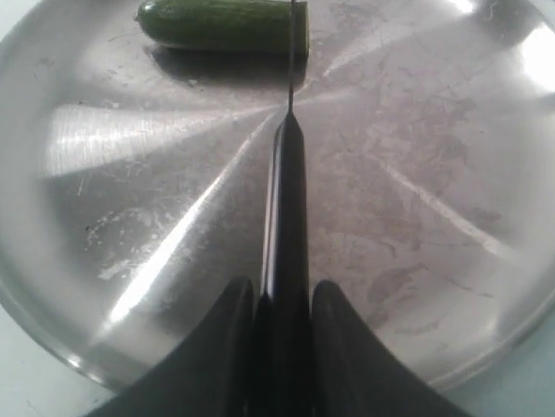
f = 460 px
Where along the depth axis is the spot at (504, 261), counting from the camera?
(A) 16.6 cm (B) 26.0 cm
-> (A)
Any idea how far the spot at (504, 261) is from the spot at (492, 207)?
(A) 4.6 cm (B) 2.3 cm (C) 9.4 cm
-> (B)
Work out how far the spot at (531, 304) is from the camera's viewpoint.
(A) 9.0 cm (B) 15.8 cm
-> (B)
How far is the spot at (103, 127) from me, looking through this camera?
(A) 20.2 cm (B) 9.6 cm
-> (A)
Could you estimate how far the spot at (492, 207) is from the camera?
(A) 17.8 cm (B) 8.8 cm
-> (A)
